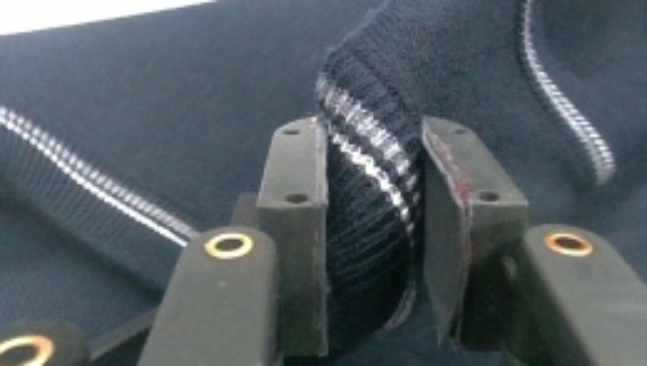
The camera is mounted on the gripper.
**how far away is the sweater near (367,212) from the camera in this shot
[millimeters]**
Approximately 105 millimeters

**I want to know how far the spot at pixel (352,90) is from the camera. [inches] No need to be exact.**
Approximately 4 inches

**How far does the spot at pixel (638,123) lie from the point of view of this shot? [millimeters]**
Approximately 177 millimeters

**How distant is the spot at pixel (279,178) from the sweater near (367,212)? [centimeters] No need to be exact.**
Approximately 2 centimeters

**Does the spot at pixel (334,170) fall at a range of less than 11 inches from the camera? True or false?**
True

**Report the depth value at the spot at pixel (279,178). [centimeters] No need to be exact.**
Approximately 9 centimeters

